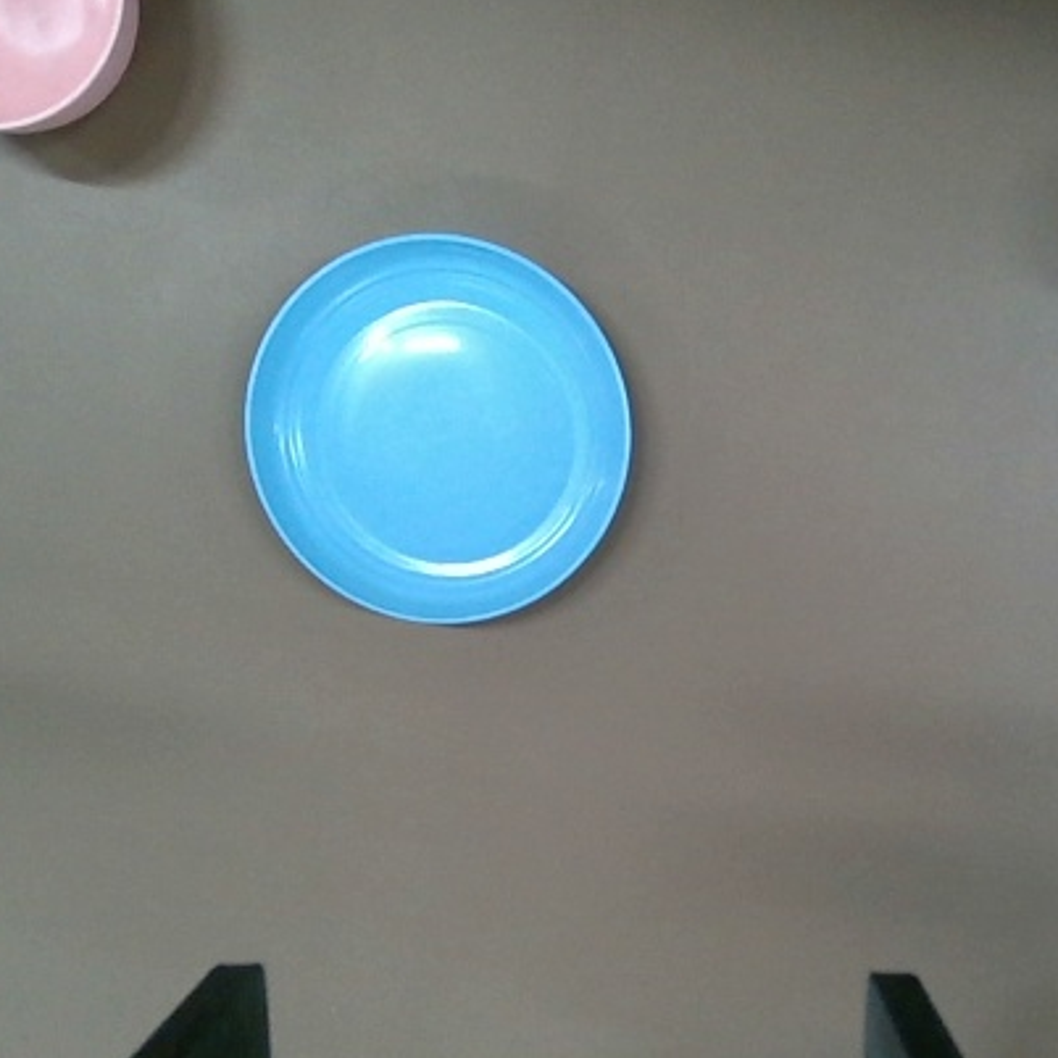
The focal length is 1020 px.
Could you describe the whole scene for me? A shiny, empty blue plate sits on a plain grey-brown surface, left of centre and a little above the middle. Part of a pink, rounded dish is cut off at the top left corner. Two dark gripper tips poke in along the bottom edge.
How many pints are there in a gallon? There are eight pints in a gallon.
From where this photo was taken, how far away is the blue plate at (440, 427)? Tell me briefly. The blue plate at (440, 427) sits about 54.1cm away.
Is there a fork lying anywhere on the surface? No, there's no fork.
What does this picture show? It shows a round blue plate on a plain grey-brown surface, with part of a pink dish in the corner and two dark gripper tips at the bottom edge.
